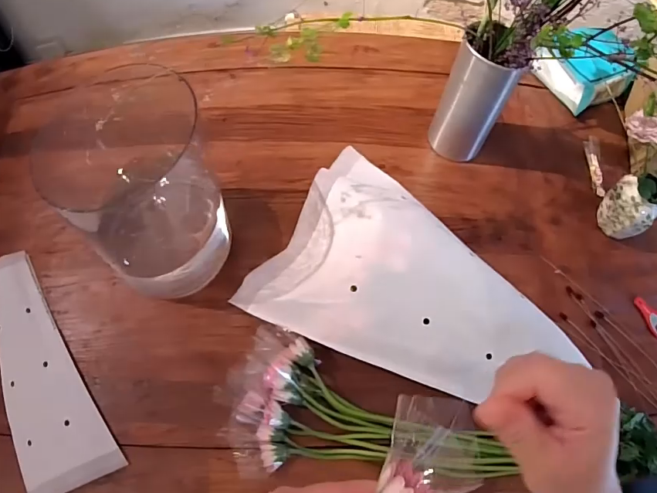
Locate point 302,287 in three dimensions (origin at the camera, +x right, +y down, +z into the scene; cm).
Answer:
(-3.3, 5.2, 60.2)

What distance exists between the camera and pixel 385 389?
2.063 ft

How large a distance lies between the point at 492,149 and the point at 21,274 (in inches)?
34.32

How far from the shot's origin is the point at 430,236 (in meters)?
0.615

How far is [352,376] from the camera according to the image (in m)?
0.647

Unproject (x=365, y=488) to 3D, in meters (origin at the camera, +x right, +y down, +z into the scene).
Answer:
(0.022, 0.149, 0.267)

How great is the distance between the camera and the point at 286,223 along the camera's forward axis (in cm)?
72.4

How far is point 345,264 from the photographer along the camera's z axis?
1.957ft

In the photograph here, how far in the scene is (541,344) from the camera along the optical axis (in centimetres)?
59.2

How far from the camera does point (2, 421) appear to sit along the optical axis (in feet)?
1.930

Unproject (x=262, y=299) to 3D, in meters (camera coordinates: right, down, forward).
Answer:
(-0.086, 0.067, 0.612)

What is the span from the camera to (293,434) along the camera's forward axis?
1.982ft

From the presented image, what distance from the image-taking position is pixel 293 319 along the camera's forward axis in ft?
1.967

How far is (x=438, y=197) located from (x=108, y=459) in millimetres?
651
